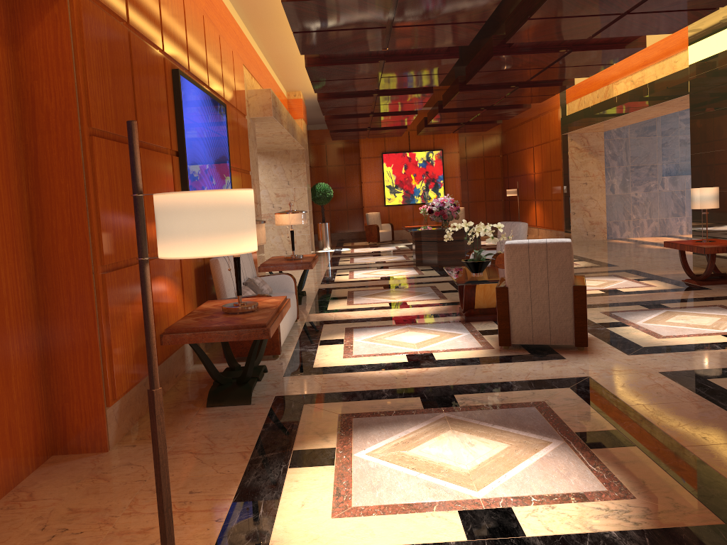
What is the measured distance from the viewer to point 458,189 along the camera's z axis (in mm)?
20615

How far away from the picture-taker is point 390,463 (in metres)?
3.28

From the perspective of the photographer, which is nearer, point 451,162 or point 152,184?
point 152,184

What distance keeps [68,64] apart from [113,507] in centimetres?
237

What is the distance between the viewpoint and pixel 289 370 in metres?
5.24

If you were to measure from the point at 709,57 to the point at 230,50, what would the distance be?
22.8 feet

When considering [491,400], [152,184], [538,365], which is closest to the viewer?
[491,400]

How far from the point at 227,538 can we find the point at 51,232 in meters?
2.02

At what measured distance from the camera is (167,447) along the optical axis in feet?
12.1

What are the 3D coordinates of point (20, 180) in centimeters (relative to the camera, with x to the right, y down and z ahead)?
(-191, -37, 351)

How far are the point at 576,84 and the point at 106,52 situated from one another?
43.3 feet

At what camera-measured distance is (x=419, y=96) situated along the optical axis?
11.9 metres

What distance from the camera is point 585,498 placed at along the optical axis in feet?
9.17

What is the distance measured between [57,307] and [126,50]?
1799mm

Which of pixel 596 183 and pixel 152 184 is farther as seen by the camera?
pixel 596 183

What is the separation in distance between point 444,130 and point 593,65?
883cm

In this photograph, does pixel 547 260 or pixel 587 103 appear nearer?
pixel 547 260

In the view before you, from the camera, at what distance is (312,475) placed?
10.5 feet

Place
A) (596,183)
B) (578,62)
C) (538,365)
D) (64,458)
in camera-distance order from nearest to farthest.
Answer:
(64,458) < (538,365) < (578,62) < (596,183)

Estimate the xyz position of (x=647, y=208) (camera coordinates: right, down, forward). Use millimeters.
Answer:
(7284, -1004, 16156)

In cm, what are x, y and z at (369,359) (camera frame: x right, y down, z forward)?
(5, 97, 545)

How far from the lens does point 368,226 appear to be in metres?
19.8

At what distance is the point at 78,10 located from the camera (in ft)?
11.7
